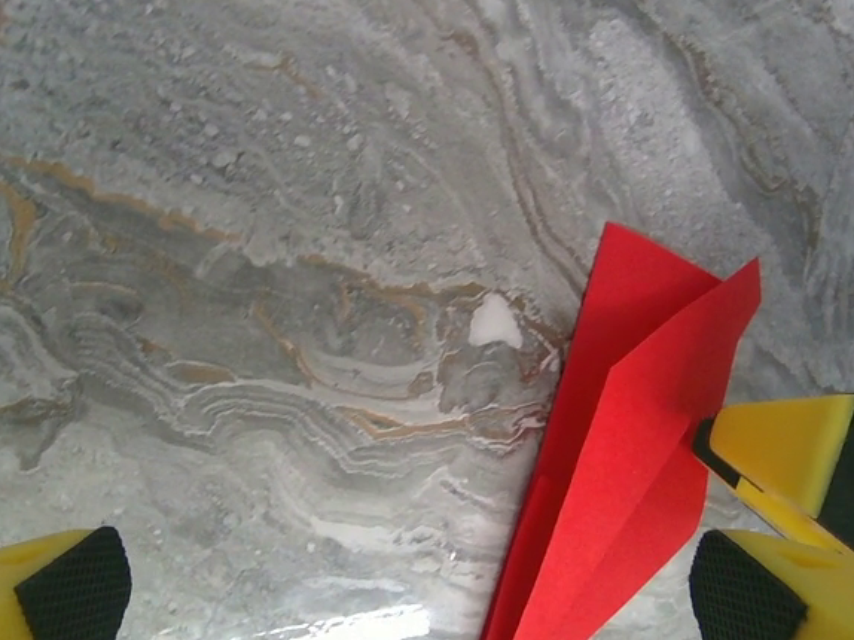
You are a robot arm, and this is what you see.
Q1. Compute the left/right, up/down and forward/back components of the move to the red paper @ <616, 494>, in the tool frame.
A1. Right 76 millimetres / down 69 millimetres / forward 98 millimetres.

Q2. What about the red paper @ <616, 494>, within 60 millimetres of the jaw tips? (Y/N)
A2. N.

